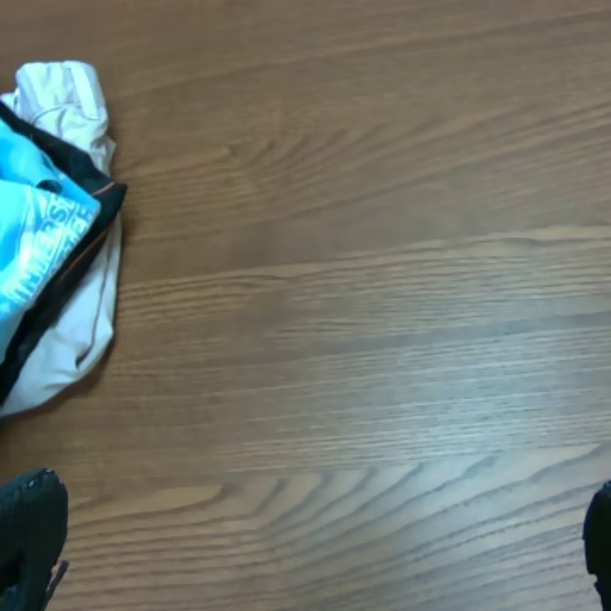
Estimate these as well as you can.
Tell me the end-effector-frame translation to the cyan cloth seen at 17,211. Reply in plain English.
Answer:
The TCP reaches the cyan cloth seen at 17,211 after a tool-frame translation of 7.7 inches to the left, 1.0 inches down and 10.3 inches forward.
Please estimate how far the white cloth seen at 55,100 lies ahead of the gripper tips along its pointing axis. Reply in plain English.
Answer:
Depth-wise, along the approach, the white cloth seen at 55,100 lies in front of the fingers by 15.4 inches.
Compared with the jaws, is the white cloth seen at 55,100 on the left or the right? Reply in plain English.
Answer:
Measured against the claw, the white cloth seen at 55,100 lies left.
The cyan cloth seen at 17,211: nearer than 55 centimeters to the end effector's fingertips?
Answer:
yes
